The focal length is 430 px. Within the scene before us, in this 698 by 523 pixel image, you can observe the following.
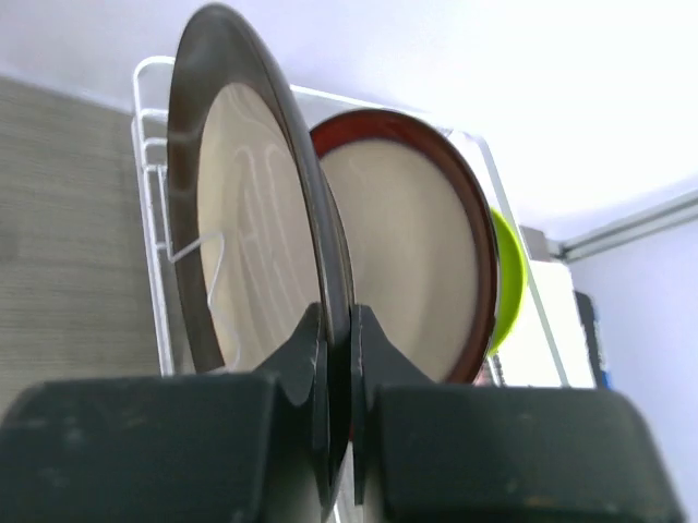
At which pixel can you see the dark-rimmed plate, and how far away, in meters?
[256,251], 0.209 meters

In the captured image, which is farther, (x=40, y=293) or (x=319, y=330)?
(x=40, y=293)

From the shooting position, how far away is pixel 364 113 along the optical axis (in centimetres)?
25.4

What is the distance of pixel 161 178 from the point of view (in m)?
0.324

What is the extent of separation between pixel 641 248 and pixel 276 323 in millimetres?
604

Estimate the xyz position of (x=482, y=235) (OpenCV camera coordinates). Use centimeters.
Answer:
(6.5, -1.2, 21.1)

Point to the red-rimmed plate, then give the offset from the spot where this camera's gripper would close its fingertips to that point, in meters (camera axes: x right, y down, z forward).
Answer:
(409,251), offset (0.036, -0.023, 0.090)

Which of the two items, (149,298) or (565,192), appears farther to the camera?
(565,192)

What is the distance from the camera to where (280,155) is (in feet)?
0.554

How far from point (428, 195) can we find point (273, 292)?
0.099 metres

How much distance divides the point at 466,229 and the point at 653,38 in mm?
239

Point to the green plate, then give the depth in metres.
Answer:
[510,286], 0.320 metres

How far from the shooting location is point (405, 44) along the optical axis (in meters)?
0.300

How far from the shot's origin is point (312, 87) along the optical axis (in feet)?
1.093

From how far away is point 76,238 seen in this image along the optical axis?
28.6 cm

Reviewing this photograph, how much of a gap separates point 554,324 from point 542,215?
5.97 inches

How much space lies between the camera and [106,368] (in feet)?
0.890

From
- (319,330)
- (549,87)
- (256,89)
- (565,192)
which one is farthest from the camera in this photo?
(565,192)

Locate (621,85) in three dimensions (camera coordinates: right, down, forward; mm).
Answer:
(227, -147, 354)

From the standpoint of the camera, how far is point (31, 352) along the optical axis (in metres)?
0.252
